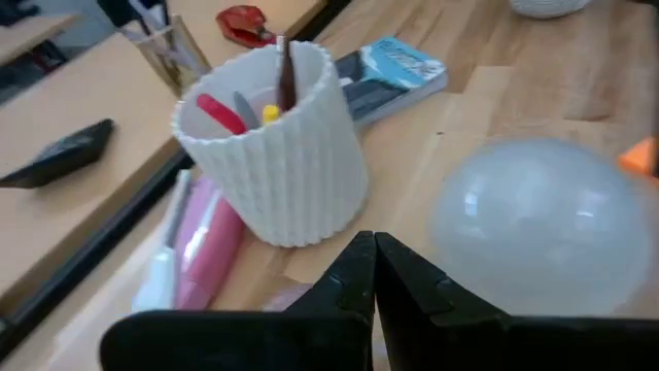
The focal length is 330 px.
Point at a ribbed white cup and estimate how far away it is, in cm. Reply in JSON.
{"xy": [286, 169], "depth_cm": 20.7}
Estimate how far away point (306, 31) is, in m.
0.545
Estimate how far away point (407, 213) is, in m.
0.267
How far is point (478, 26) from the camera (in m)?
0.419
